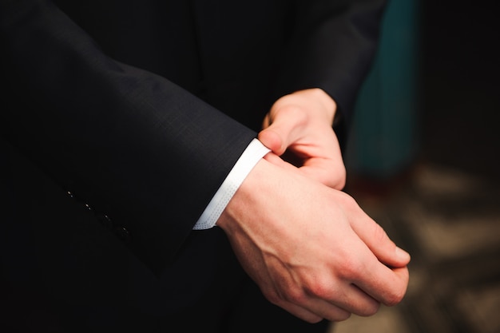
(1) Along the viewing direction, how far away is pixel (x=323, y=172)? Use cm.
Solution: Maybe 57.7 cm.
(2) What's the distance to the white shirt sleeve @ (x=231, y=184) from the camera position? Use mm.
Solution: The white shirt sleeve @ (x=231, y=184) sits about 508 mm away.
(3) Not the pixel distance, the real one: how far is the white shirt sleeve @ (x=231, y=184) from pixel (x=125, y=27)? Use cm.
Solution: I get 17.1 cm.
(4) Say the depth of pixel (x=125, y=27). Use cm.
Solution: Somewhere near 57.7 cm.
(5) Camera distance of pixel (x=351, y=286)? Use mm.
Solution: 528 mm, roughly.
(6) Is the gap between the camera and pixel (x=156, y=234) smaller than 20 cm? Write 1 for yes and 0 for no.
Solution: 0
